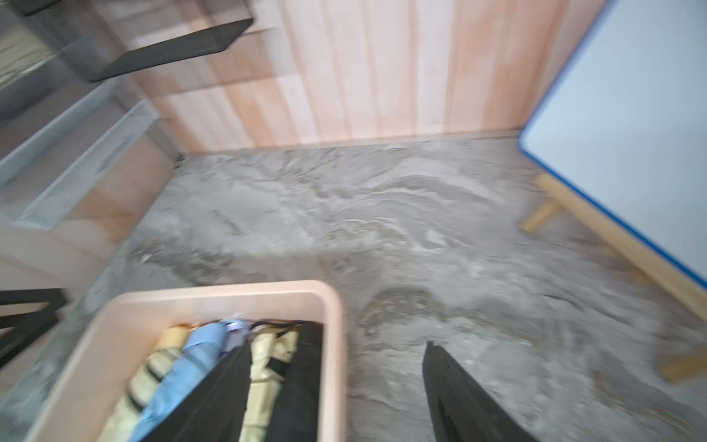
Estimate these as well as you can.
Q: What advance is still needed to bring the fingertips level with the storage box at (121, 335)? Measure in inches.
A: 6.2
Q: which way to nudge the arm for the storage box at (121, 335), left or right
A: left
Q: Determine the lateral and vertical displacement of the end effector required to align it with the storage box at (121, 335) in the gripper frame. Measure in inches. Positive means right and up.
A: [-11.1, -7.1]
